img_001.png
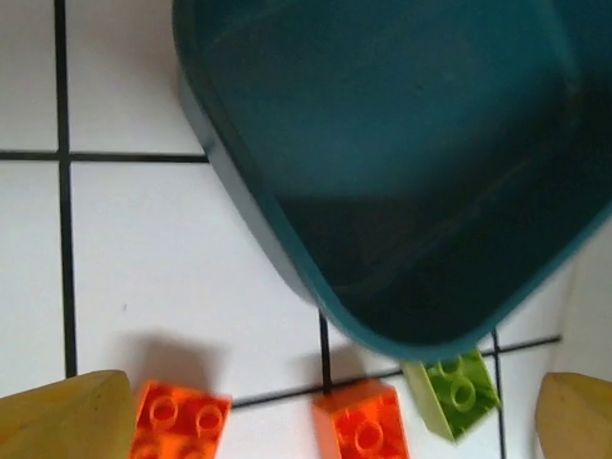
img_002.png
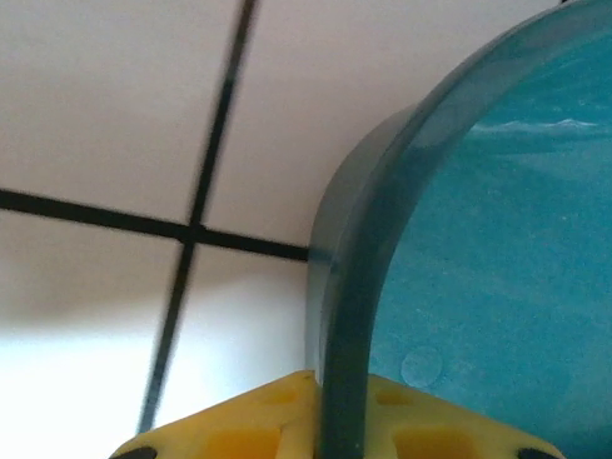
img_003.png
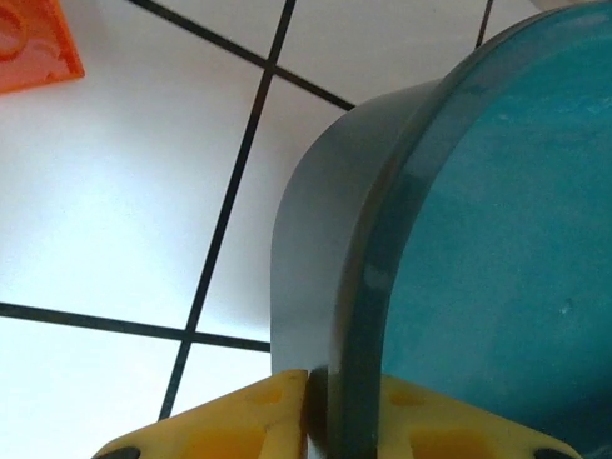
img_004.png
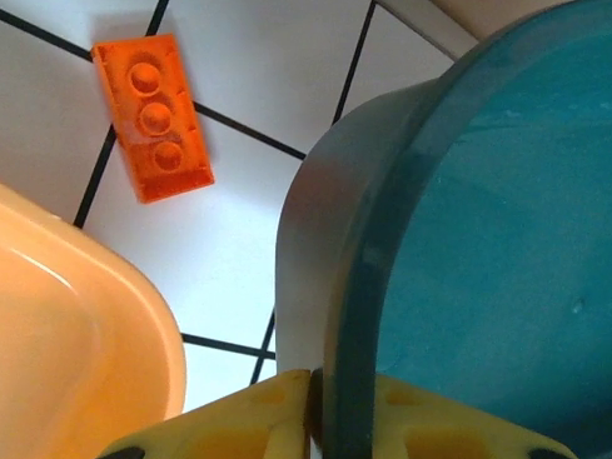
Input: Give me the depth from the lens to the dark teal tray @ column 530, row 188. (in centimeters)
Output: 14.3 cm
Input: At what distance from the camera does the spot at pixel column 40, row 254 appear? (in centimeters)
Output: 18.9 cm
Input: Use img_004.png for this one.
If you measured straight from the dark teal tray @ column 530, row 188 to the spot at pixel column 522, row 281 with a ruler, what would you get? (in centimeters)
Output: 2.9 cm
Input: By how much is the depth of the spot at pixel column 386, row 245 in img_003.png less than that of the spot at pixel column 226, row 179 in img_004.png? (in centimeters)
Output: 16.6 cm
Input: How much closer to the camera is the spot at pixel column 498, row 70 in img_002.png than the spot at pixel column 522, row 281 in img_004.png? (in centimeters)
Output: 8.2 cm
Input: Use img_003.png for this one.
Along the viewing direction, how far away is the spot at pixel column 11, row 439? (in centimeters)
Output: 15.0 cm
